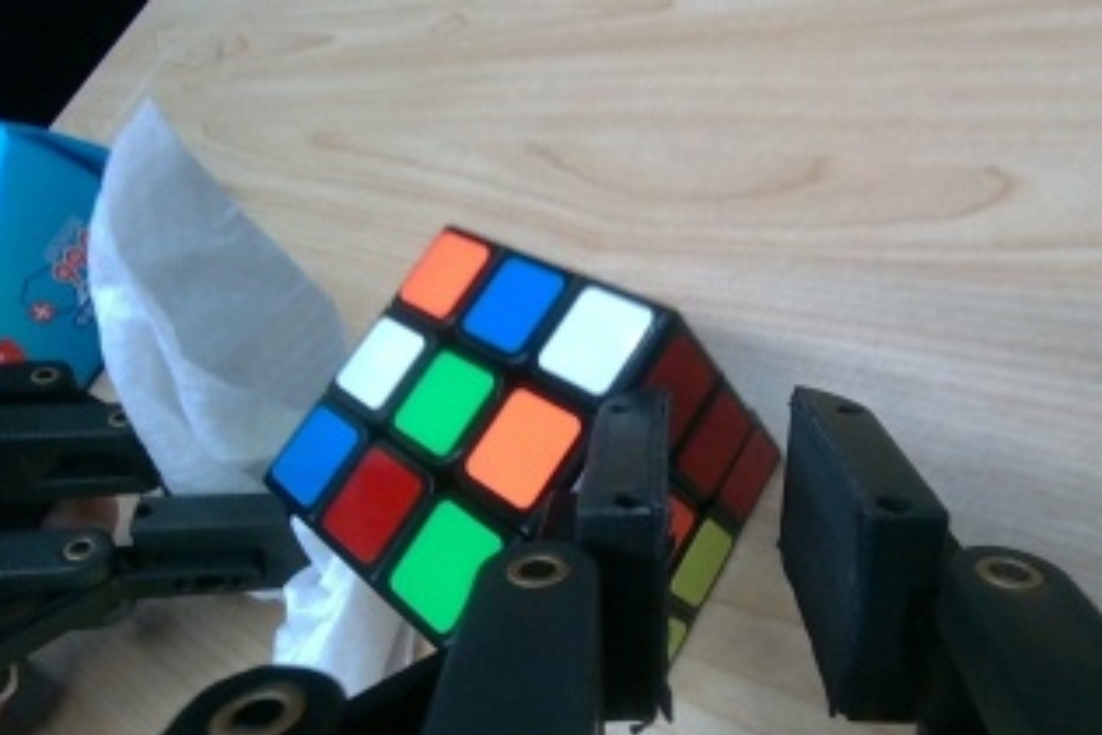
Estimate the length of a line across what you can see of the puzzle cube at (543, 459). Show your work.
True span ≈ 5.2 cm
Opposite edges: (423, 629), (655, 304)
Span in pixels = sqrt((655 - 423)^2 + (629 - 304)^2) = 399 px
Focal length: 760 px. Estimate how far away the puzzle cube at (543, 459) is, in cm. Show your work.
Depth = focal length * true span / span in pixels = 760 * 5.2 / 399 = 9.9 cm
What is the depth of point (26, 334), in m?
0.257
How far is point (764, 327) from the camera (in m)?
0.167
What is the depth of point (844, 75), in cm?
18.9
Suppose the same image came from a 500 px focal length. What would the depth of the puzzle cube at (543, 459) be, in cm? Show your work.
Depth = focal length * true span / span in pixels = 500 * 5.2 / 399 = 6.5 cm
